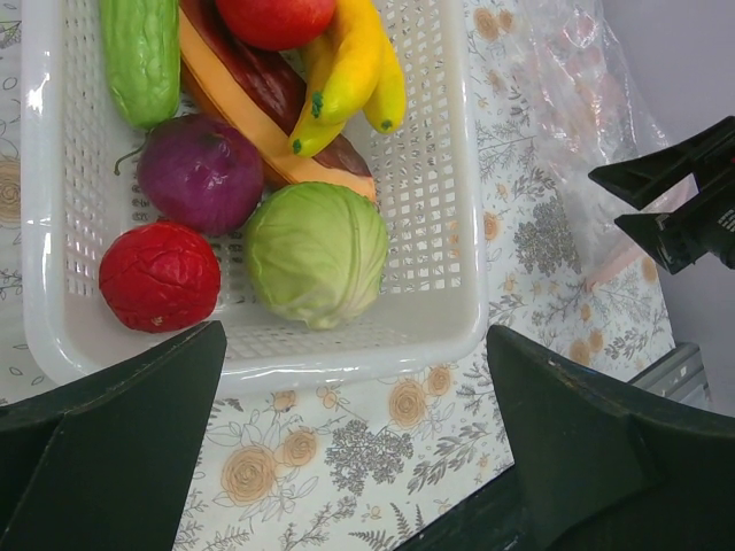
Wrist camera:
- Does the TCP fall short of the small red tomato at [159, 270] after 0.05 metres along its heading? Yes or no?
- yes
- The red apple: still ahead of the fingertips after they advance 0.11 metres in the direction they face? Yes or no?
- yes
